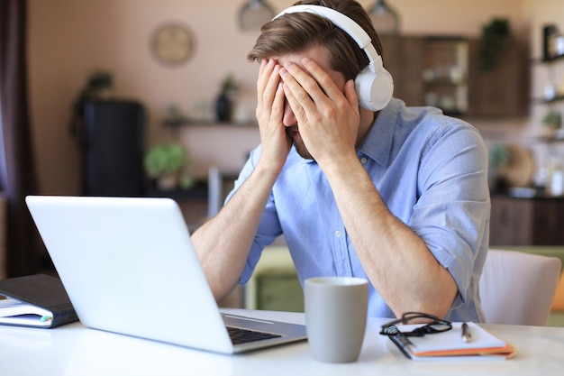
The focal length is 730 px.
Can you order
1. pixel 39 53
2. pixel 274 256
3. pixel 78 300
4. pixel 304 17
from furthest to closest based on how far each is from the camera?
pixel 39 53 > pixel 274 256 > pixel 304 17 > pixel 78 300

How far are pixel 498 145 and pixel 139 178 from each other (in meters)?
3.30

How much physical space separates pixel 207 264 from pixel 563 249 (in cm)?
205

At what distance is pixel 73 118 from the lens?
6543mm

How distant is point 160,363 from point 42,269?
5.80m

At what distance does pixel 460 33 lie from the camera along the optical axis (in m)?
7.22

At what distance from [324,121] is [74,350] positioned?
0.62 meters

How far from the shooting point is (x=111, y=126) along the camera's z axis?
6.27 metres

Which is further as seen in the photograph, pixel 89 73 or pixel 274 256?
pixel 89 73

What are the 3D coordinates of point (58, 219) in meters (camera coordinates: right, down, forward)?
(-0.34, 0.05, 1.10)

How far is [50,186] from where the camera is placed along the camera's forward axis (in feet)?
21.7

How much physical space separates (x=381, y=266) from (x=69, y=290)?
20.2 inches

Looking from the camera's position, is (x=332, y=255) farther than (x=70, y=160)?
No

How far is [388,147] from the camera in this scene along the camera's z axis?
60.5 inches

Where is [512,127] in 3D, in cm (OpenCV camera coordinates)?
(228, -60, 727)

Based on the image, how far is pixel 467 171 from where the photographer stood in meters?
1.38

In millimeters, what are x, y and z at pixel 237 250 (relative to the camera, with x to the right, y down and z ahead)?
(-93, 130, 1535)

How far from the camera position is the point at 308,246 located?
5.27 ft

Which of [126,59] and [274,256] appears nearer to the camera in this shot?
[274,256]

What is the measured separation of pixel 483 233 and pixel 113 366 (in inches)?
30.8

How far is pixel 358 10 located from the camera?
59.8 inches

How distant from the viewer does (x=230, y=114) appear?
6906 millimetres

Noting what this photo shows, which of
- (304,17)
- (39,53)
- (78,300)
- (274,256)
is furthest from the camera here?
(39,53)
